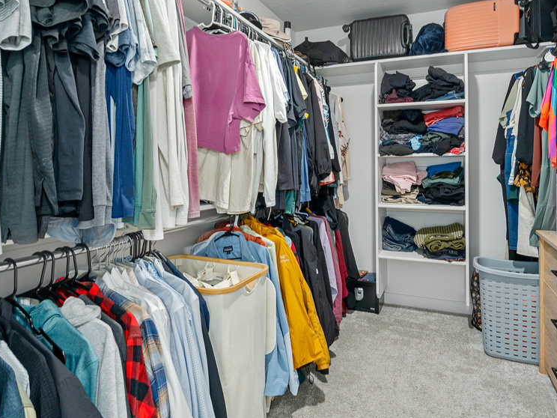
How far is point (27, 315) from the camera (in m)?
0.93
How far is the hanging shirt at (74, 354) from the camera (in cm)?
91.3
